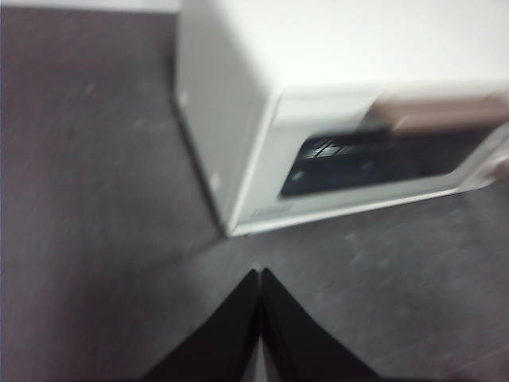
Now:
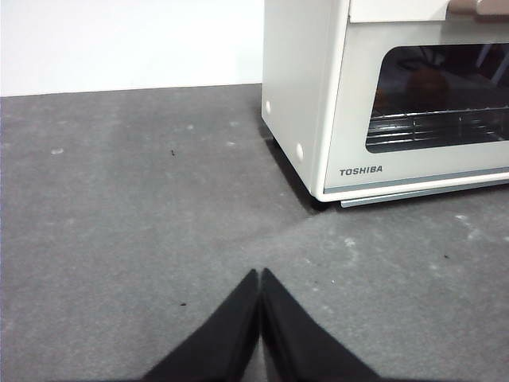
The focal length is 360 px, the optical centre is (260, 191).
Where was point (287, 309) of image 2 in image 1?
on the gripper
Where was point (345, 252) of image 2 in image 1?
hidden
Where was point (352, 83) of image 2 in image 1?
[270, 160]
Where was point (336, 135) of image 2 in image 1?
[250, 192]
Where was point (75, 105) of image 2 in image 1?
out of view
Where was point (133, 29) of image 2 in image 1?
out of view
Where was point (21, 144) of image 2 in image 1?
out of view
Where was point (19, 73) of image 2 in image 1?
out of view
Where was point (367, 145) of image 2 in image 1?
[276, 194]
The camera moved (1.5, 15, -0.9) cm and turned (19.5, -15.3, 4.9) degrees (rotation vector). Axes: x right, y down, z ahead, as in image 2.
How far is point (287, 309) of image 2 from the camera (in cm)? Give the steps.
In image 1: it moves with the camera, so can't triangulate
Estimated depth ≈ 10.0 cm
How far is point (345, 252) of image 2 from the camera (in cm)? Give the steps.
In image 1: hidden, so can't triangulate
Estimated depth ≈ 31.4 cm
